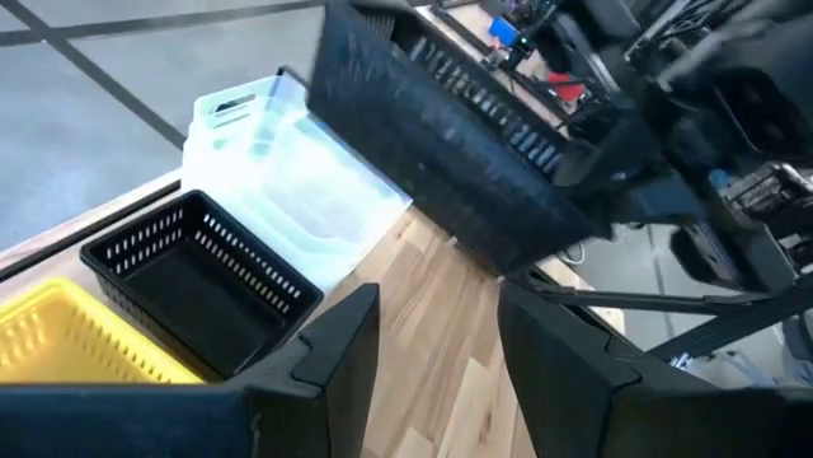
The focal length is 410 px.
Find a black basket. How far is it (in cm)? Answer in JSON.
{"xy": [221, 299], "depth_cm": 42.4}
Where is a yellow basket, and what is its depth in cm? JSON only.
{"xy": [69, 344], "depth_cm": 30.5}
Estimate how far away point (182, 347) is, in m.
0.33
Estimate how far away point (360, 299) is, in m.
0.09
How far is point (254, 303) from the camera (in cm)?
43.2
